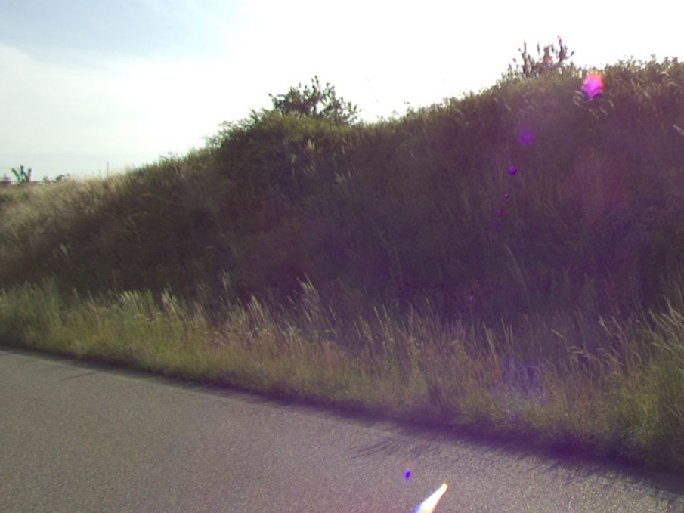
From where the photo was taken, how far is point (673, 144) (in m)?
12.3

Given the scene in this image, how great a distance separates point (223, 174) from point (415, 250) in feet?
35.1

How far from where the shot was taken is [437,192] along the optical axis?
660 inches

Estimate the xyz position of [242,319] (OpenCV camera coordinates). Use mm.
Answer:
(-1810, 1161, 14921)

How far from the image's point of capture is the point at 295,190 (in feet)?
72.7

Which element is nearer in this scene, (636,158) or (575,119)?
(636,158)

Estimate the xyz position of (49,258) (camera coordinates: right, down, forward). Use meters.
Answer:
(-10.29, 0.07, 29.49)

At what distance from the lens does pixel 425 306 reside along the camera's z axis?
40.8ft

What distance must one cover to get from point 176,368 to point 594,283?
19.7 ft

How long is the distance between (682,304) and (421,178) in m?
8.62

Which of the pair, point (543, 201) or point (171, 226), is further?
point (171, 226)

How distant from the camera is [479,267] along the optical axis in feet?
42.7

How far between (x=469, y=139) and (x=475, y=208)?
2.46 meters

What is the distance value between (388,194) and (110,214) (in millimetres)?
16302

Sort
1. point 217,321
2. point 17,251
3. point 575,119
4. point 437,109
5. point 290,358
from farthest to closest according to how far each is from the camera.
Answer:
point 17,251
point 437,109
point 217,321
point 575,119
point 290,358

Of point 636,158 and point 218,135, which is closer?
point 636,158

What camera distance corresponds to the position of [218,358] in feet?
38.0

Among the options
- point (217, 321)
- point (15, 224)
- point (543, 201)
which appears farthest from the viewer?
point (15, 224)

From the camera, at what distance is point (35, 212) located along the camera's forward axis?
3988 cm

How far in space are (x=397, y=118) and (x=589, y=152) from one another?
9144mm

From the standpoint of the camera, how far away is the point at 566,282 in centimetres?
1077

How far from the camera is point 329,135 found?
2465 cm

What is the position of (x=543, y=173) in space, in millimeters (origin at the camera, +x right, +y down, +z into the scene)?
(3866, -1549, 14060)
